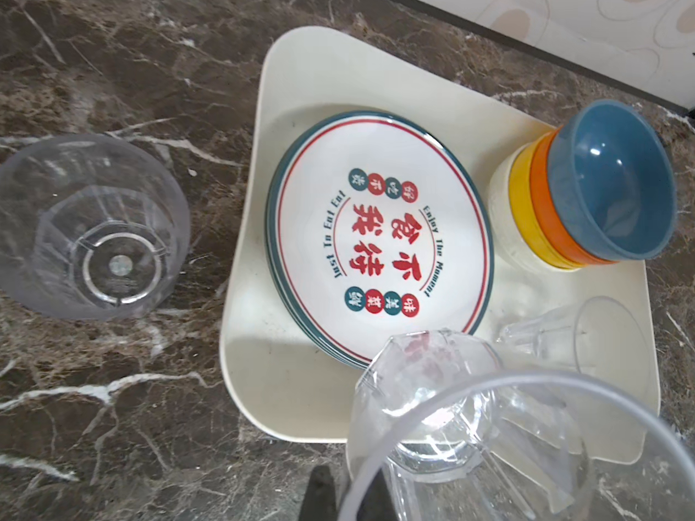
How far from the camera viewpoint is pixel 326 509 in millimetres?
75

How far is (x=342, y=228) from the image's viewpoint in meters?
0.297

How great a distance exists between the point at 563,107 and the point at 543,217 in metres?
0.275

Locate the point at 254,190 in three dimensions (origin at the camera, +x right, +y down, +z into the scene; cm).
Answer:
(-6.4, -4.4, 25.7)

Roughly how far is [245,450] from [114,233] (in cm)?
16.6

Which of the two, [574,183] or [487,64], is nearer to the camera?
[574,183]

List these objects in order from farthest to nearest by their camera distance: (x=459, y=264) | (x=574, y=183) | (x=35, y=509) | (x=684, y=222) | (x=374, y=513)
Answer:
(x=684, y=222) → (x=459, y=264) → (x=574, y=183) → (x=35, y=509) → (x=374, y=513)

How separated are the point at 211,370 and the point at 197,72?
8.68 inches

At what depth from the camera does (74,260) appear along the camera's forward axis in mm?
239

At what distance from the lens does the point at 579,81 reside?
1.679 feet

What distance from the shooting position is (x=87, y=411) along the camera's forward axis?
22.6 cm

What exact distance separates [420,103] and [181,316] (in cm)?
24.7

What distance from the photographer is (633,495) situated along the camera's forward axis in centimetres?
9.3

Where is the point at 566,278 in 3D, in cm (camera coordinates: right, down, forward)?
(23.7, 1.9, 40.3)

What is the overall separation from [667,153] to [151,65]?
0.682m

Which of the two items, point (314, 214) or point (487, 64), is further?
point (487, 64)

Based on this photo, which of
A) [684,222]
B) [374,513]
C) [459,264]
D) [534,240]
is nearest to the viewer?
[374,513]

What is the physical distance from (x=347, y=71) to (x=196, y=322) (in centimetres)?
20.7

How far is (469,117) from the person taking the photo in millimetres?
329

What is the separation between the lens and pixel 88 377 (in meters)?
0.230

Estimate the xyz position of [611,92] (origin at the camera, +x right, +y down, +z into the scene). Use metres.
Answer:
(0.374, -0.222, 0.537)

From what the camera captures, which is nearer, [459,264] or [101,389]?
[101,389]

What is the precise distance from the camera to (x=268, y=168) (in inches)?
10.69
